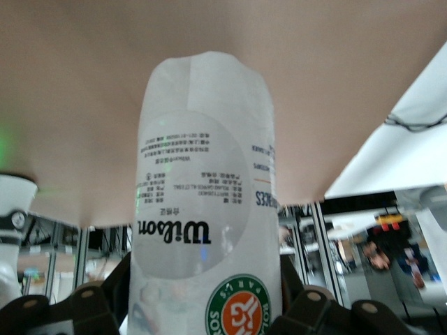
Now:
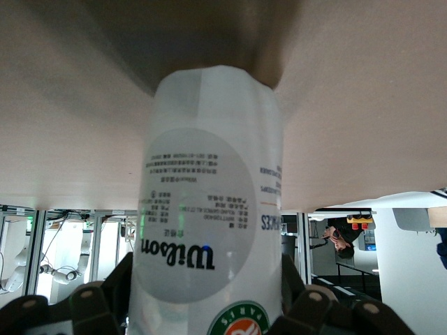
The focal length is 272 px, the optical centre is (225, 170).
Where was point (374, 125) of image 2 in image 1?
[238, 17]
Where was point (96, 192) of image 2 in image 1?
[119, 167]
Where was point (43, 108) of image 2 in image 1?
[73, 33]
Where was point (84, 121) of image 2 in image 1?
[93, 43]
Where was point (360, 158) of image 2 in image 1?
[266, 63]
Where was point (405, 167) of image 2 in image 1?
[313, 75]
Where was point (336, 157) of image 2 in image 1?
[250, 65]
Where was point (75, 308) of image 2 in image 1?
on the gripper
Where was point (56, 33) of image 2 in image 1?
out of view
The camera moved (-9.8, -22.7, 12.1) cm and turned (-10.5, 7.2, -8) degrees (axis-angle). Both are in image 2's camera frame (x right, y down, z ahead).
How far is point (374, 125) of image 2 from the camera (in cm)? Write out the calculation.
Match in image 1: (238, 17)
Lens distortion: small
Corrected for the turn = (238, 17) rotated by (10.5, -7.2, 8) degrees = (231, -55)
Shift in y = -55 - 125 = -180 px
Pixels from centre = -55 - 170 = -225 px
Depth = (focal length * move down - pixels from centre * move ahead) / shift = (272 * (-22.7) - (-225) * 12.1) / (-180) = (-6174.4 - (-2722.5)) / (-180) = -3451.9 / (-180) = 19.2 cm
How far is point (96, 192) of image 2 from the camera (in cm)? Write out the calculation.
Match in image 1: (119, 167)
Lens distortion: small
Corrected for the turn = (119, 167) rotated by (10.5, -7.2, 8) degrees = (79, 96)
Shift in y = 96 - 192 = -96 px
Pixels from centre = 96 - 170 = -74 px
Depth = (focal length * move down - pixels from centre * move ahead) / shift = (272 * (-22.7) - (-74) * 12.1) / (-96) = (-6174.4 - (-895.4)) / (-96) = -5279 / (-96) = 55.0 cm
